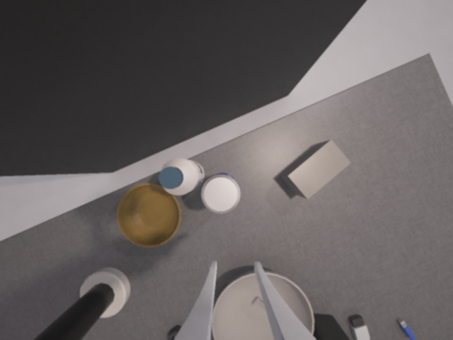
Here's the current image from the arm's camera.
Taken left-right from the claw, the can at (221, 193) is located 13 millimeters to the left.
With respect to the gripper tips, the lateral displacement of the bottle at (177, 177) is 71 millimeters to the left.
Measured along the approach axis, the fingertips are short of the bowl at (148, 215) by 241 millimeters.
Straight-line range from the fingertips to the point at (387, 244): 406 millimeters.
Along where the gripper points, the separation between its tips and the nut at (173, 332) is 231 millimeters.
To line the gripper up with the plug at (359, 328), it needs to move 252 millimeters to the right.
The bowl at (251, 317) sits 329 millimeters from the gripper's fingertips.
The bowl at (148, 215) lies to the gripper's left.
